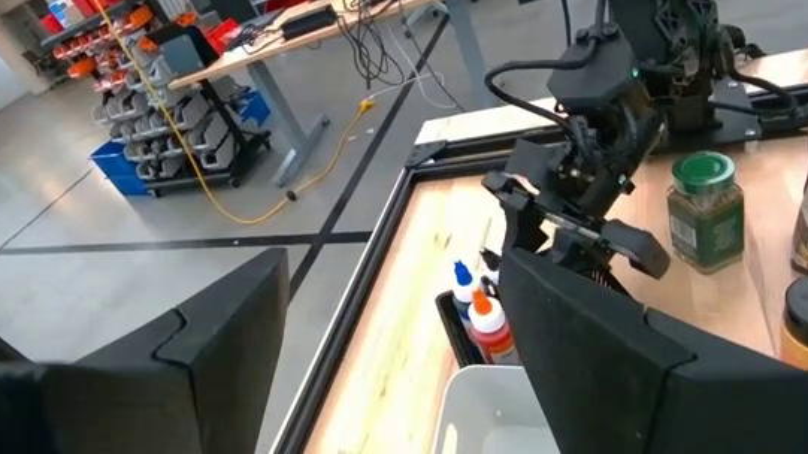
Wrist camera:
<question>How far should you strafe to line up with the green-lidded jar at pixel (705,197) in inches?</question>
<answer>11 in to the right</answer>
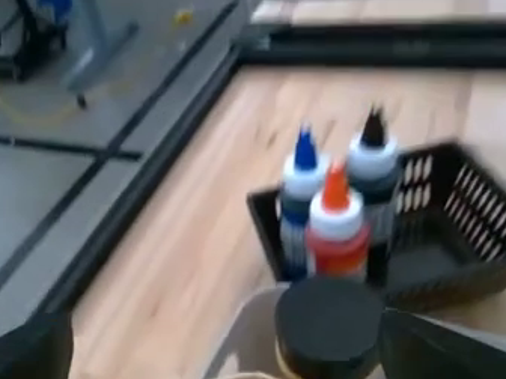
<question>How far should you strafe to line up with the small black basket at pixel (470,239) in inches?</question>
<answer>7 in to the right</answer>
